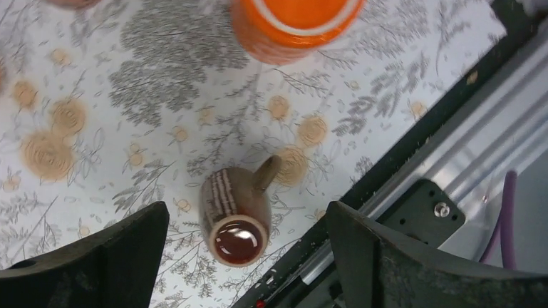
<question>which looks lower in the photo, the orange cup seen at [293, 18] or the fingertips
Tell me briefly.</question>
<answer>The fingertips are lower in the photo.</answer>
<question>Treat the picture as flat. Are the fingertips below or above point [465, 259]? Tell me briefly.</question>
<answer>The fingertips appear above point [465, 259] in the picture.</answer>
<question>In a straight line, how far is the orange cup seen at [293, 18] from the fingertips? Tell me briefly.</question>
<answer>Right now, the orange cup seen at [293, 18] is 5 inches from the gripper tips.</answer>
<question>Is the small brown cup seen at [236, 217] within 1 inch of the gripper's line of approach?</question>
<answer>no</answer>
